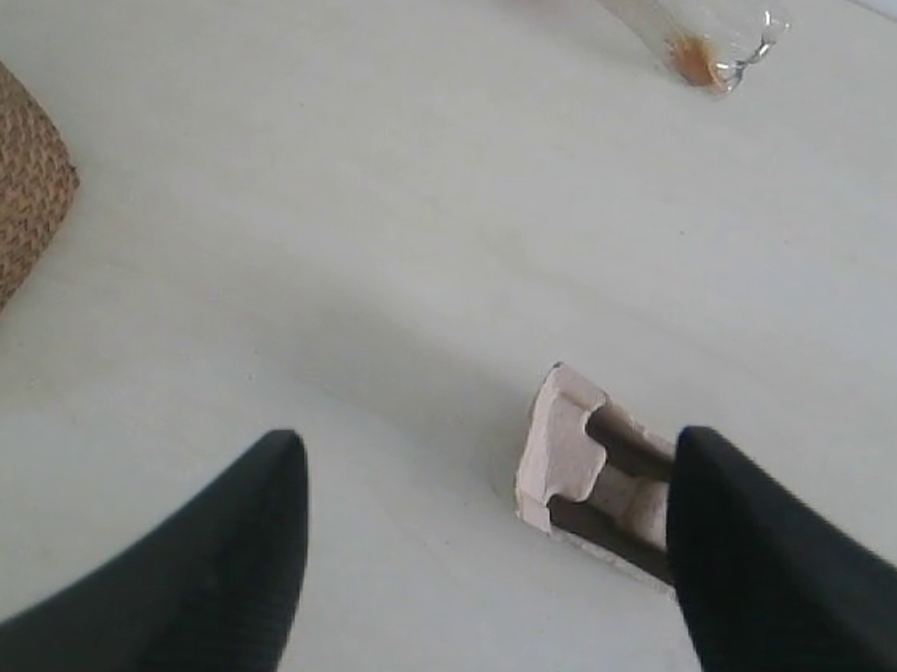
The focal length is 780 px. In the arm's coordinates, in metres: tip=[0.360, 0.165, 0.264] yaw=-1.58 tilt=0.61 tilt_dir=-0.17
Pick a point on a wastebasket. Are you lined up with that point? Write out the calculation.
Wastebasket: at (21, 182)
Where the gripper would land if lowered straight down: (419, 476)
Error right in the picture: about -0.173 m
Error up in the picture: about 0.118 m
Picture right, in the arm's axes = (cos(yaw), sin(yaw)) = (cos(-1.58), sin(-1.58)) = (-0.009, -1.000)
Picture up, in the arm's axes = (-sin(yaw), cos(yaw)) = (1.000, -0.009)
Move = error right * picture right + error up * picture up = -0.173 * (-0.009, -1.000) + 0.118 * (1.000, -0.009) = (0.120, 0.172) m
Goal = tip + move = (0.360, 0.165) + (0.120, 0.172) = (0.480, 0.337) m
Length of the move = sqrt(0.120^2 + 0.172^2) = 0.210 m
Lined up (within 0.02 m)? 0.210 >= 0.02, so no
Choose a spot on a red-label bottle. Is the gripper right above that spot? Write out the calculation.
Red-label bottle: at (674, 7)
Where the gripper would land if lowered straight down: (419, 476)
Error right in the picture: about 0.139 m
Error up in the picture: about 0.269 m
Picture right, in the arm's axes = (cos(yaw), sin(yaw)) = (cos(-1.58), sin(-1.58)) = (-0.009, -1.000)
Picture up, in the arm's axes = (-sin(yaw), cos(yaw)) = (1.000, -0.009)
Move = error right * picture right + error up * picture up = 0.139 * (-0.009, -1.000) + 0.269 * (1.000, -0.009) = (0.268, -0.141) m
Goal = tip + move = (0.360, 0.165) + (0.268, -0.141) = (0.628, 0.024) m
Length of the move = sqrt(0.268^2 + (-0.141)^2) = 0.303 m
Lined up (within 0.02 m)? 0.303 >= 0.02, so no
